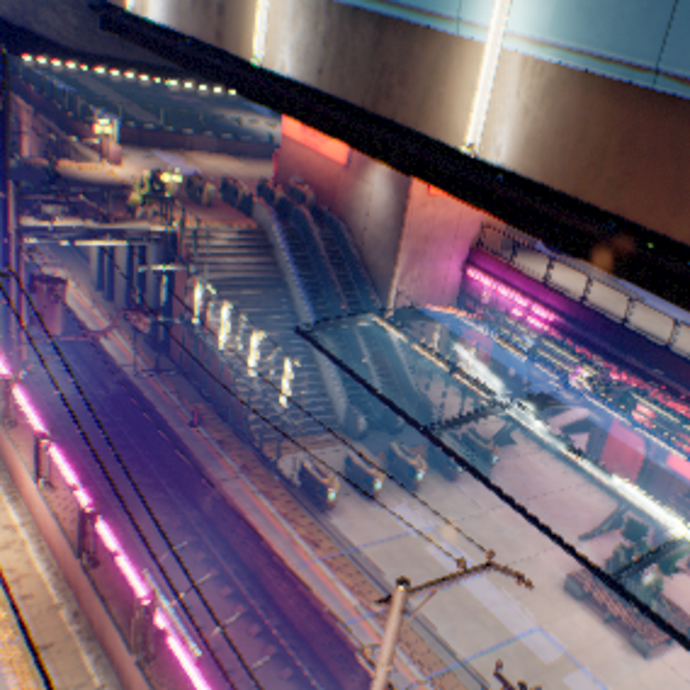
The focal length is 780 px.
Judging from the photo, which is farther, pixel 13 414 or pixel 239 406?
pixel 239 406

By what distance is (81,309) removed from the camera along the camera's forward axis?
140ft

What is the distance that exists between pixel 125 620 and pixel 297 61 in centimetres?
862

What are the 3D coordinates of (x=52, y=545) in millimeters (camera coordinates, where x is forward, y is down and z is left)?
(15909, 3859, 5293)

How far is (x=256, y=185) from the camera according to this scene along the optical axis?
4721 cm

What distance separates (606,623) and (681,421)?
7.41 m

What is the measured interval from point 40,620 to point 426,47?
1129cm

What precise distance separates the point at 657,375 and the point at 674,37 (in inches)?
1022

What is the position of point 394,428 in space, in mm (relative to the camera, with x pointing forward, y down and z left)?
(34783, 3807, -2411)

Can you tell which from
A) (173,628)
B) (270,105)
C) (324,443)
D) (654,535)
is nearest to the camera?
(173,628)

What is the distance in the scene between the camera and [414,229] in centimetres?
3754

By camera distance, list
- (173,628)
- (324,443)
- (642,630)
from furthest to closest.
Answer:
(324,443), (642,630), (173,628)

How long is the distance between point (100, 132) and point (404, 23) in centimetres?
3624

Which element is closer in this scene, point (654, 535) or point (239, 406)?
point (654, 535)

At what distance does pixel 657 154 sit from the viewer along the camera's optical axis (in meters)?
6.59

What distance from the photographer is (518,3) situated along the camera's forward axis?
7884 mm

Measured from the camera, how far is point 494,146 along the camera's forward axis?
27.4ft

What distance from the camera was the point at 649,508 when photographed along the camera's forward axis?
61.5ft

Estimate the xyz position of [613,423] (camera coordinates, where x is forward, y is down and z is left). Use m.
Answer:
(32.15, 3.44, -11.74)

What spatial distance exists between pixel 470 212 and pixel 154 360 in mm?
16453

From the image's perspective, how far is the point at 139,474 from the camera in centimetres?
3187

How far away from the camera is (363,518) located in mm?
28669

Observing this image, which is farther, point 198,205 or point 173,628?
point 198,205
